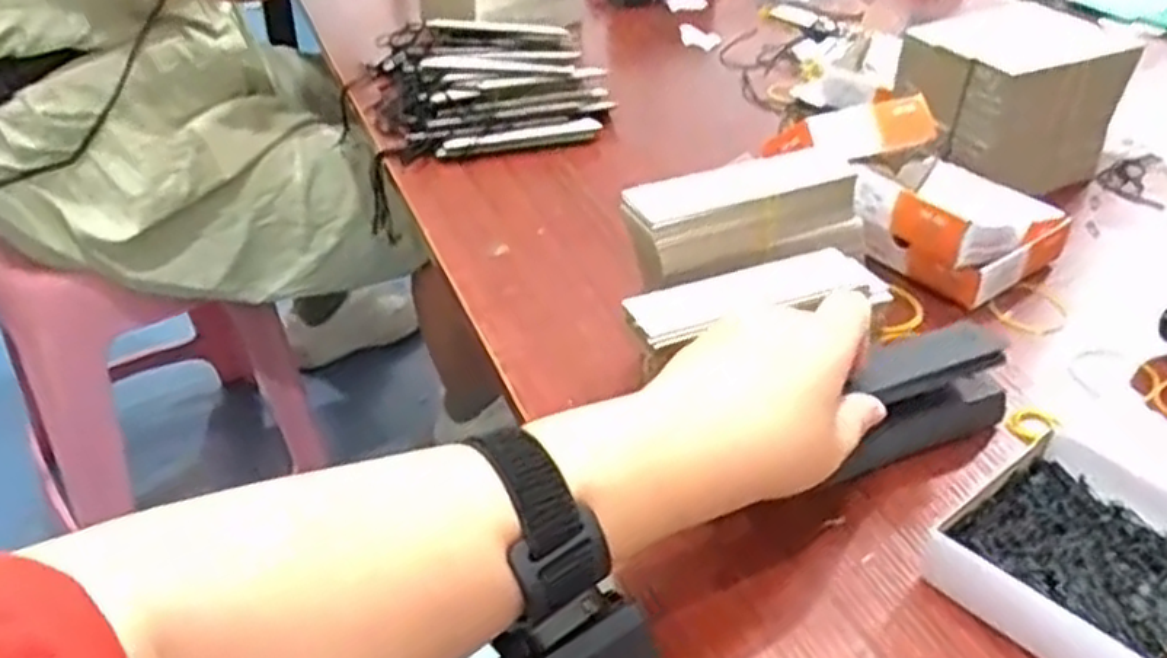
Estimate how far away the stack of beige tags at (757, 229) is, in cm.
51.0
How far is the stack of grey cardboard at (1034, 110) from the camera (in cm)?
70.8
